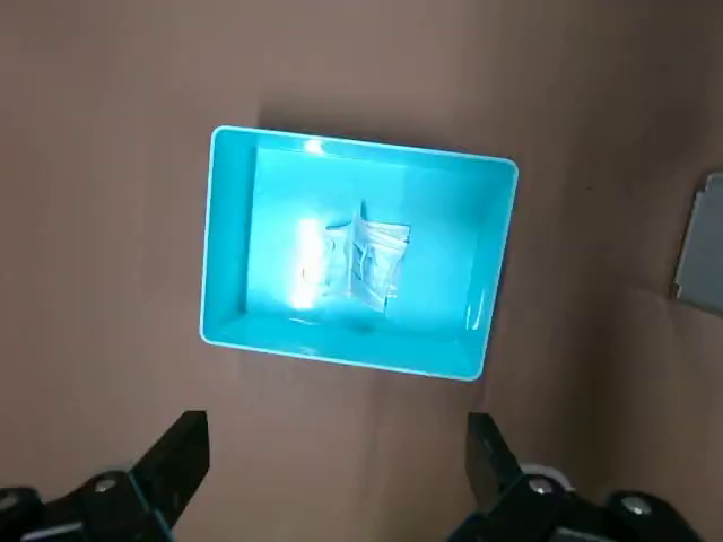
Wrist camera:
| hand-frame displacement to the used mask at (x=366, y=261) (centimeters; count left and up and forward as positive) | -0.5, +1.9, +41.6 |
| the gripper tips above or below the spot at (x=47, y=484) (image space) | above |
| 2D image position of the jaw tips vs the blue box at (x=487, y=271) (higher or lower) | lower |
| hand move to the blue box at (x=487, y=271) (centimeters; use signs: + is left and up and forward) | -14.4, +1.3, +35.1 |
